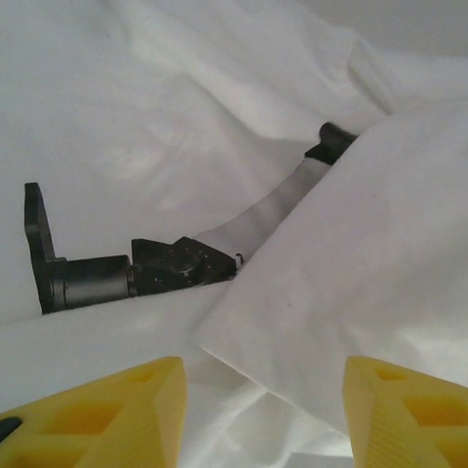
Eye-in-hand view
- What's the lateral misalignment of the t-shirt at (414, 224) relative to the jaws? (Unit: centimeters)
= right by 6.8
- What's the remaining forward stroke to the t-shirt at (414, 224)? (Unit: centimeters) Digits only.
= 8.7
